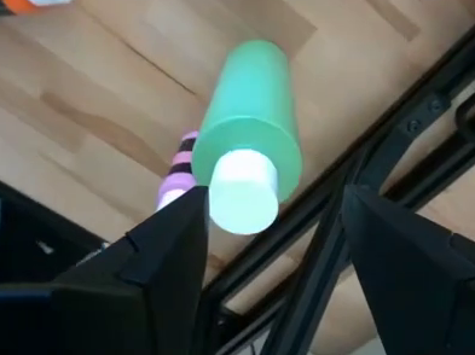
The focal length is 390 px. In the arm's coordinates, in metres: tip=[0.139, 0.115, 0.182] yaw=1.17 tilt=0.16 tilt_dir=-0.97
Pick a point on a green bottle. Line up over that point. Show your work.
Green bottle: at (249, 116)
Where the gripper would land: (287, 34)
Gap right in the picture ~ -0.015 m
Gap up in the picture ~ -0.001 m
Picture right, in the arm's axes = (cos(yaw), sin(yaw)) = (cos(1.17), sin(1.17)) = (0.390, 0.921)
Picture up, in the arm's axes = (-sin(yaw), cos(yaw)) = (-0.921, 0.390)
Move = gap right * picture right + gap up * picture up = -0.015 * (0.390, 0.921) + (-0.001) * (-0.921, 0.390) = (-0.005, -0.014) m
Goal = tip + move = (0.139, 0.115) + (-0.005, -0.014) = (0.134, 0.101) m
Length of the move = sqrt((-0.005)**2 + (-0.014)**2) = 0.015 m
Lined up to begin with (within 0.02 m)? 0.015 < 0.02, so yes
